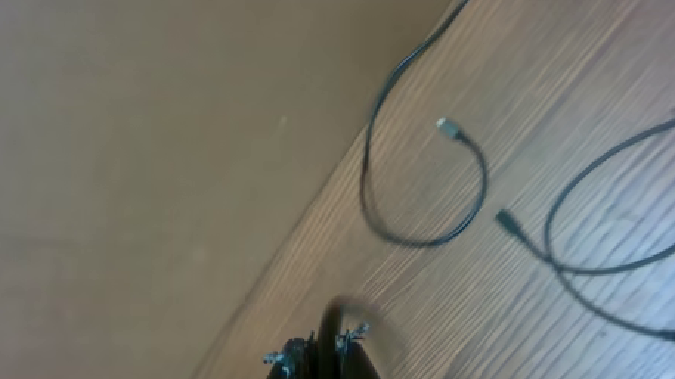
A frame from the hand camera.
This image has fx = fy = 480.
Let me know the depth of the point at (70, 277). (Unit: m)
0.481 metres
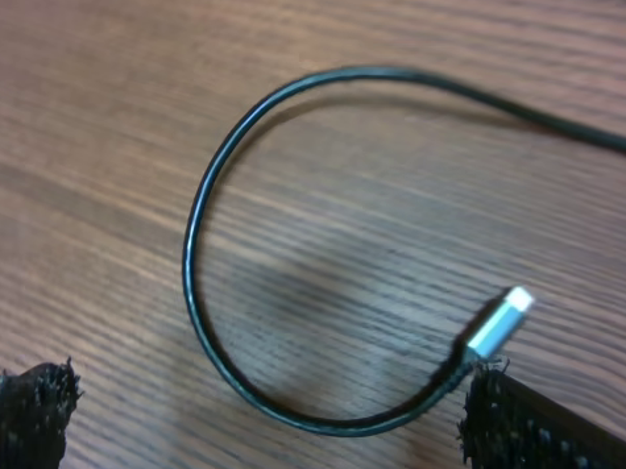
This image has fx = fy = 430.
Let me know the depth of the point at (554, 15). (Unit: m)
0.185 metres
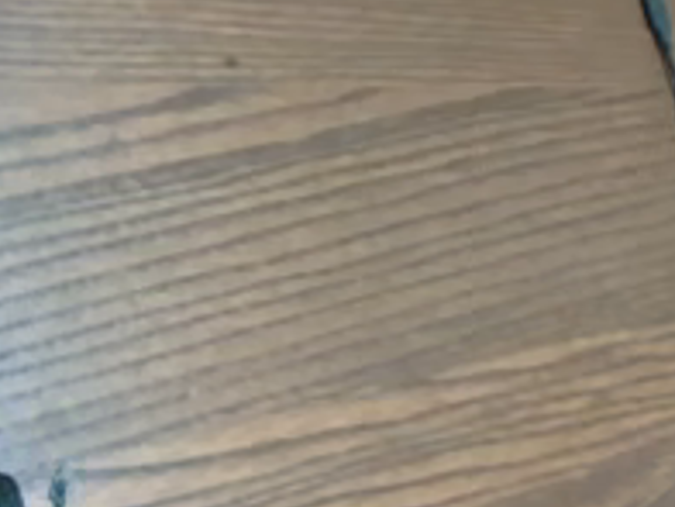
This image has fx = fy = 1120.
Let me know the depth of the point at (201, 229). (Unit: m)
0.403 metres
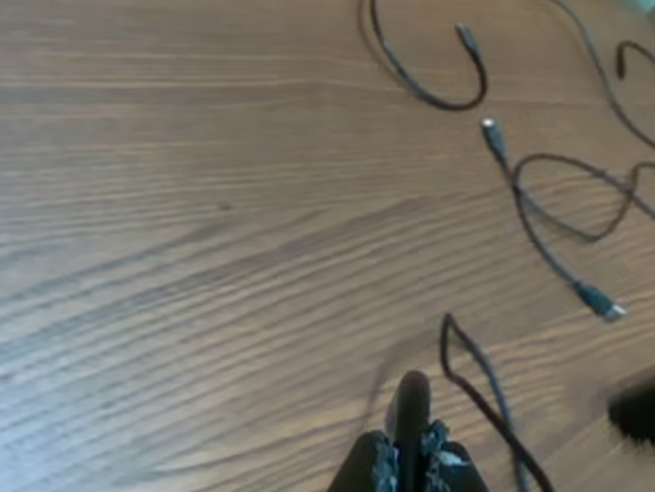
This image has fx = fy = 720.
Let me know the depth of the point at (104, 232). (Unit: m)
0.390 metres
